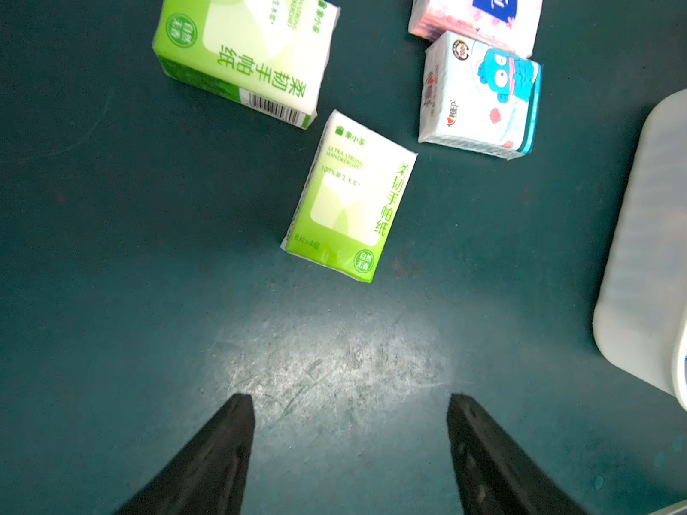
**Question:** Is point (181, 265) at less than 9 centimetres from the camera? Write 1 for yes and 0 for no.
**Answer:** 0

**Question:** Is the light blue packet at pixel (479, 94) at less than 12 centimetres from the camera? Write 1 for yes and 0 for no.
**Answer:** 0

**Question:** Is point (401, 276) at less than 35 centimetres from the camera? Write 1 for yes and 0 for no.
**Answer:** 1

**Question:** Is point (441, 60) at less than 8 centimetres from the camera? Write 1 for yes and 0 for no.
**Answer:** 0

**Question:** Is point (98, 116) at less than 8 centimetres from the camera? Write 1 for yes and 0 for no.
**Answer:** 0

